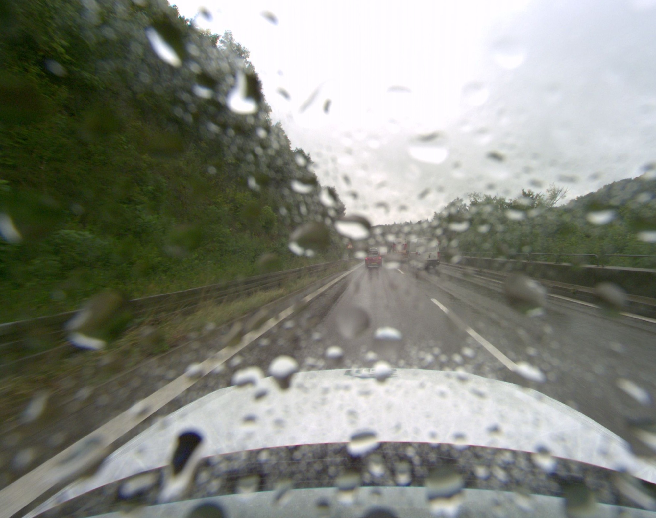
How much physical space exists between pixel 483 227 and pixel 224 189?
80.6 ft

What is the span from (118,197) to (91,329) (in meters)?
8.59

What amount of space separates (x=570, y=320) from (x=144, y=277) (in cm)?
1089

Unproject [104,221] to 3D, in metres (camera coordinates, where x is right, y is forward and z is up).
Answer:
(-7.46, 11.80, 1.29)

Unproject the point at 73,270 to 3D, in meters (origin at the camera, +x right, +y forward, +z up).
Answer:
(-6.33, 8.93, -0.27)

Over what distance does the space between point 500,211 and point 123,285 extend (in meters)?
30.1

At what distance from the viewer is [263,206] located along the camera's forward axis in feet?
101

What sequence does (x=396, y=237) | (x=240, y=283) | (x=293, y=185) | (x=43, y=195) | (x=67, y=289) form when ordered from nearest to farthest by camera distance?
(x=67, y=289), (x=240, y=283), (x=43, y=195), (x=293, y=185), (x=396, y=237)

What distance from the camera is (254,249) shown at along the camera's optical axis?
62.5 feet

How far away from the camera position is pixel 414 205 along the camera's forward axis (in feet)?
160

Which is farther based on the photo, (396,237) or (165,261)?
(396,237)

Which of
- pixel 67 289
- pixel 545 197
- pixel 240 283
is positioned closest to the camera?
pixel 67 289

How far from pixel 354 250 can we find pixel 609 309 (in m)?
42.4

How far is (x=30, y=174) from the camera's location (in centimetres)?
988

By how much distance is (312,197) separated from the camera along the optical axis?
185 feet

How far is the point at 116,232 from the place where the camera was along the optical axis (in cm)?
1236

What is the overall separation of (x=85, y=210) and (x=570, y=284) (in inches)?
662

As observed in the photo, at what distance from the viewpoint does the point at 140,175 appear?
44.8 ft

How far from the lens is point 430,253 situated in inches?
963

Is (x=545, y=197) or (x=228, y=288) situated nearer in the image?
(x=228, y=288)

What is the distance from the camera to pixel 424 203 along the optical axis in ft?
159

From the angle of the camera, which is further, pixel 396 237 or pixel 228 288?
pixel 396 237

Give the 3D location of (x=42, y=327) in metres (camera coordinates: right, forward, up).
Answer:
(-3.20, 4.09, -0.76)
